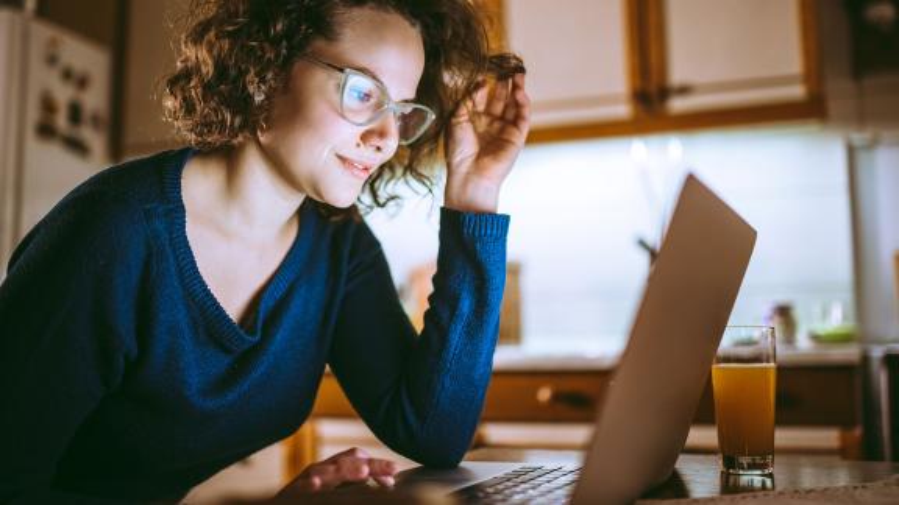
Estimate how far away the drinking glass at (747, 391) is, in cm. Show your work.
Edge pixels: (743, 325), (743, 475)
True span ≈ 13.9 cm
Span in the image = 475 - 325 = 150 px
Focal length ≈ 840 px
Depth = focal length * true span / span in the image = 840 * 13.9 / 150 = 77.8 cm
